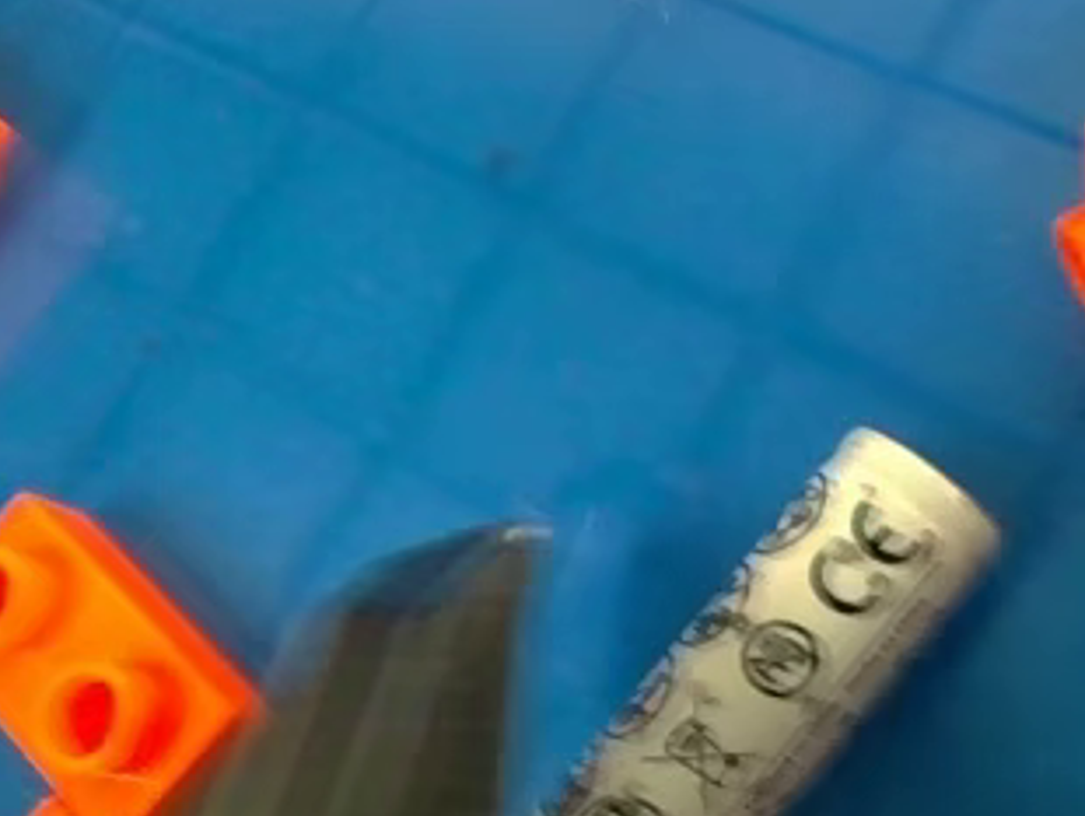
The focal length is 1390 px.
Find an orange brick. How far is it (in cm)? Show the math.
Pixel: (54, 628)
Edges: (9, 733), (152, 589)
Size in pixels = sqrt((152 - 9)**2 + (733 - 589)**2) = 203 px
Physical size ~ 1.8 cm
Distance from the camera = focal length * physical size / size in pixels = 1390 * 1.8 / 203 = 12.3 cm
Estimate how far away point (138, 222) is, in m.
0.148
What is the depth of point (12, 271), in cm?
15.0
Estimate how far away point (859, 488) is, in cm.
10.5
